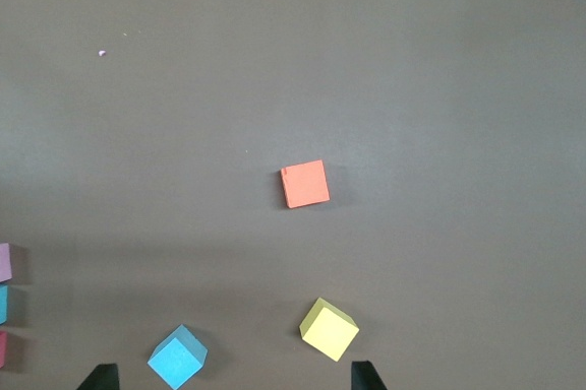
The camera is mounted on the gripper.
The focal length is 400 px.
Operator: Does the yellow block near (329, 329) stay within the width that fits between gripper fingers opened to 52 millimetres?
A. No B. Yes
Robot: A
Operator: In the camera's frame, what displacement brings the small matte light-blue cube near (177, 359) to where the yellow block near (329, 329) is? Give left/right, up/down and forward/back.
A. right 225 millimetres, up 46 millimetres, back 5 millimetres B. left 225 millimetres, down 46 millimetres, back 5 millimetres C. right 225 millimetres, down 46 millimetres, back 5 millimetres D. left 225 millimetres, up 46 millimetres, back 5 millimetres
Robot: A
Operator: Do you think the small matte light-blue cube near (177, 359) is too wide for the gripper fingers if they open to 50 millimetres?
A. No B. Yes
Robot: B
